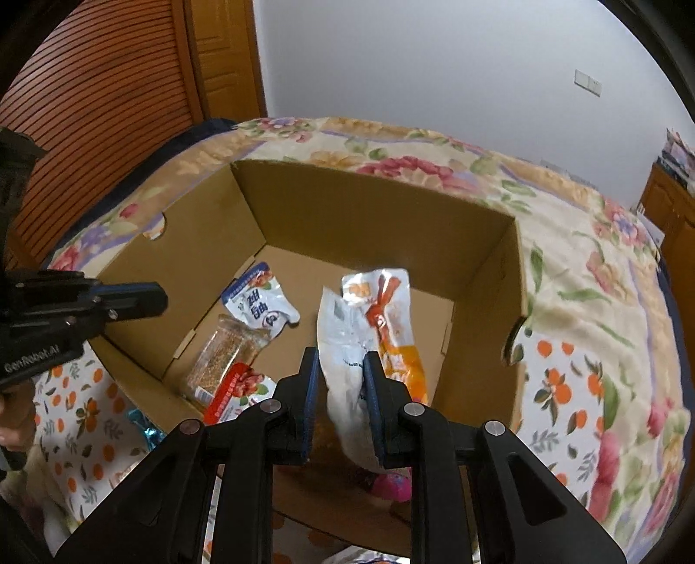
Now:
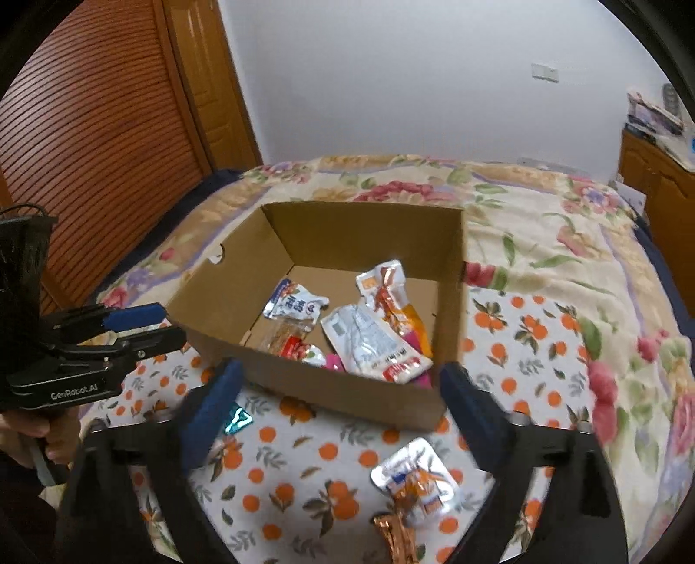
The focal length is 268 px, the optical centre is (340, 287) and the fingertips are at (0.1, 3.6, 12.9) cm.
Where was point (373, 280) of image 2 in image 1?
[366, 288]
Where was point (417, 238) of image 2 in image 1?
[438, 240]
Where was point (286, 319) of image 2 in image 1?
[233, 326]
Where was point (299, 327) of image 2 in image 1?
[251, 340]
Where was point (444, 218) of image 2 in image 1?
[484, 221]
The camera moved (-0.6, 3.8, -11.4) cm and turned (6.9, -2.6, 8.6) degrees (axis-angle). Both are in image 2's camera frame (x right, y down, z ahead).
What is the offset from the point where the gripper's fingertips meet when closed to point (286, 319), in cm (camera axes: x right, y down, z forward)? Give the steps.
Same point in image 1: (233, 326)
Lens distortion: small
With the camera's turn undone = (233, 326) rotated by (-6.9, 2.6, -8.6) degrees = (254, 374)
Parallax in y = 374 - 319 = 55 px
Pixels from centre = 374 - 287 = 87 px
Depth = (focal length · move down - pixels from centre · move ahead) / parallax = (268 · 3.8 - 87 · (-11.4)) / 55 = (1018.4 - (-991.8)) / 55 = 2010.2 / 55 = 36.5 cm
Right of the camera ≈ -7.5 cm
Down from the camera ≈ 4.4 cm
From the fingertips = (right, down, depth) - fingertips = (-7.5, 4.4, 36.5) - (0.1, 3.6, 12.9) = (-7.6, 0.8, 23.6) cm
Would closing now pinch that exact spot? no
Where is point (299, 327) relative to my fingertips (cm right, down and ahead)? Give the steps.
Same point in image 1: (251, 340)
Lens distortion: small
With the camera's turn undone = (251, 340) rotated by (-6.9, 2.6, -8.6) degrees = (273, 386)
Parallax in y = 386 - 327 = 59 px
Pixels from centre = 386 - 287 = 99 px
Depth = (focal length · move down - pixels from centre · move ahead) / parallax = (268 · 3.8 - 99 · (-11.4)) / 59 = (1018.4 - (-1128.6)) / 59 = 2147 / 59 = 36.4 cm
Right of the camera = (x - centre x) · depth / focal length = (299 - 340) · 36.4 / 268 = -5.6 cm
Down from the camera = (y - centre y) · depth / focal length = (327 - 287) · 36.4 / 268 = 5.4 cm
From the fingertips = (right, down, depth) - fingertips = (-5.6, 5.4, 36.4) - (0.1, 3.6, 12.9) = (-5.7, 1.8, 23.5) cm
Would closing now pinch that exact spot? no
